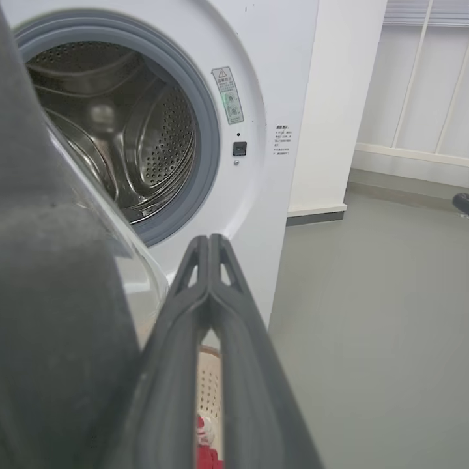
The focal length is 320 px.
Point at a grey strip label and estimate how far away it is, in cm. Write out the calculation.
Location: (222, 75)
Endpoints: (220, 67), (238, 122)
Size in pixels = √((238 − 220)² + (122 − 67)²) = 58 px
Real size ≈ 8.0 cm
Depth = focal length × real size / size in pixels = 320 × 8.0 / 58 = 44.1 cm
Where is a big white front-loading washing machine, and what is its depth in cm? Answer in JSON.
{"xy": [205, 170], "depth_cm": 51.0}
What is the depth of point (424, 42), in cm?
149.9
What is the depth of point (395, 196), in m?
1.676
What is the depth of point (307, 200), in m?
1.322
